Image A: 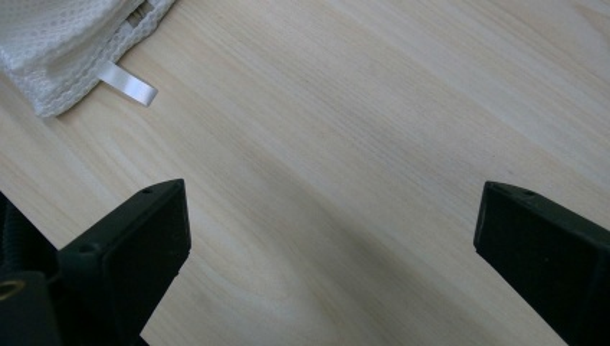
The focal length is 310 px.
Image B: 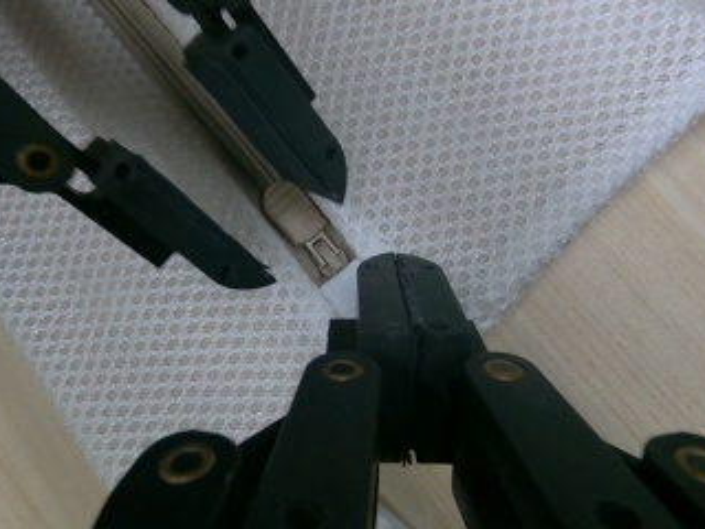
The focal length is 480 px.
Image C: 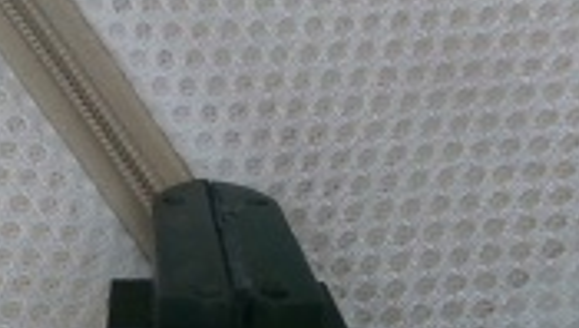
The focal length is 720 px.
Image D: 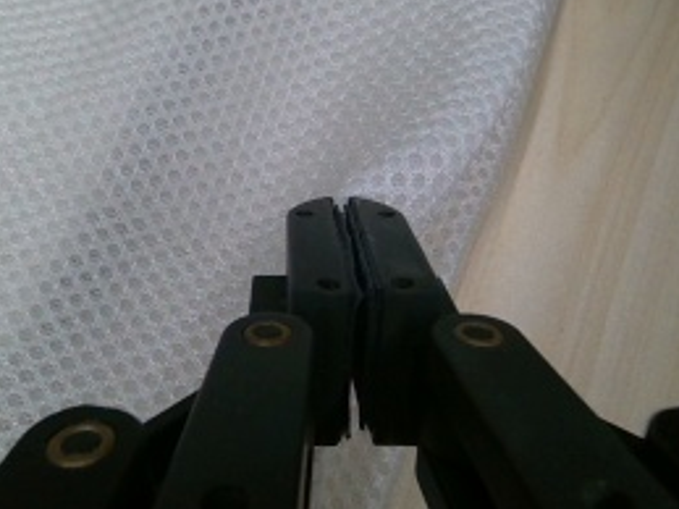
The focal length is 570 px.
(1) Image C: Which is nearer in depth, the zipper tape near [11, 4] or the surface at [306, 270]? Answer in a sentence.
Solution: The surface at [306, 270] is closest.
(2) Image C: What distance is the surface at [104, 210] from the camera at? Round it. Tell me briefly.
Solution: Around 0.11 meters.
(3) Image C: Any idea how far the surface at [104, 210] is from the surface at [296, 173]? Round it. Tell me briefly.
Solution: Close to 0.03 meters.
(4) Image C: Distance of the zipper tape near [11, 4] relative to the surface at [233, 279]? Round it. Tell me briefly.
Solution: Somewhere around 0.07 meters.
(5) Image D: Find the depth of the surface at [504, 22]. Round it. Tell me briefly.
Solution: Close to 0.14 meters.
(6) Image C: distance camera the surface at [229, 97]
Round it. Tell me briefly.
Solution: Roughly 0.12 meters from the viewpoint.
